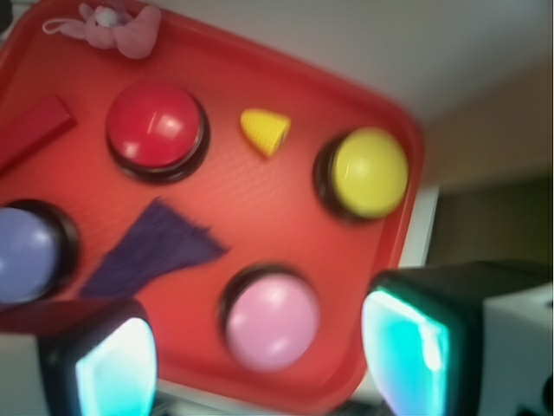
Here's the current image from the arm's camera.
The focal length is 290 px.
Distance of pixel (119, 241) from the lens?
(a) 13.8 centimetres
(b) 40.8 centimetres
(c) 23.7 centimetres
c
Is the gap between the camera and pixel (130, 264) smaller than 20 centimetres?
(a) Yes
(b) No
b
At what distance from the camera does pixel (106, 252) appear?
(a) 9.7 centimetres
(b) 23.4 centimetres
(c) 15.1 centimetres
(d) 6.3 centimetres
b
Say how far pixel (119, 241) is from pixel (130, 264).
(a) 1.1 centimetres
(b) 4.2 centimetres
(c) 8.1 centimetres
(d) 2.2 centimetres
d
